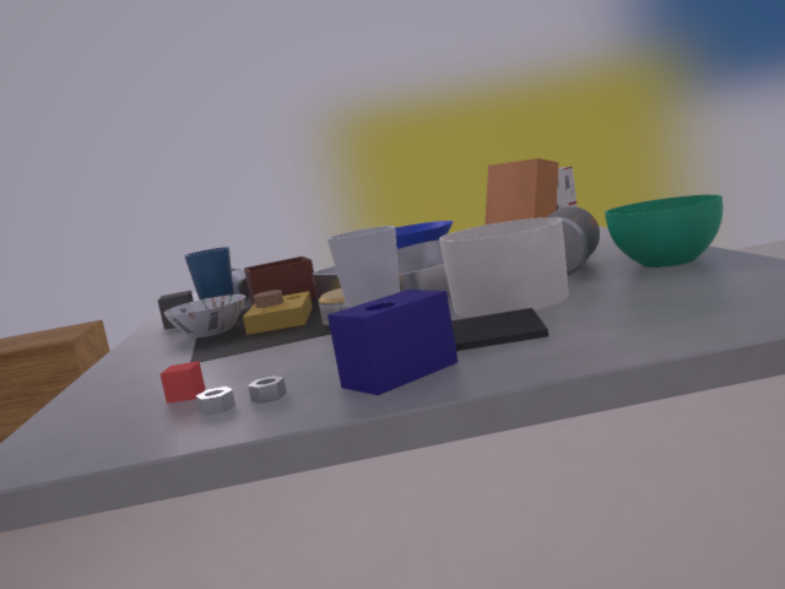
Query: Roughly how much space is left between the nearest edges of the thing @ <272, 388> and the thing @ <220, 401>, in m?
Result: 0.013
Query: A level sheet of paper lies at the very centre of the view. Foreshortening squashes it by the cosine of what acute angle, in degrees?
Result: 80
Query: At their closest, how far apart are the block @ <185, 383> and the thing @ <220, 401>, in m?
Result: 0.035
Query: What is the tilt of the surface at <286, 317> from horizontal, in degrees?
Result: 89
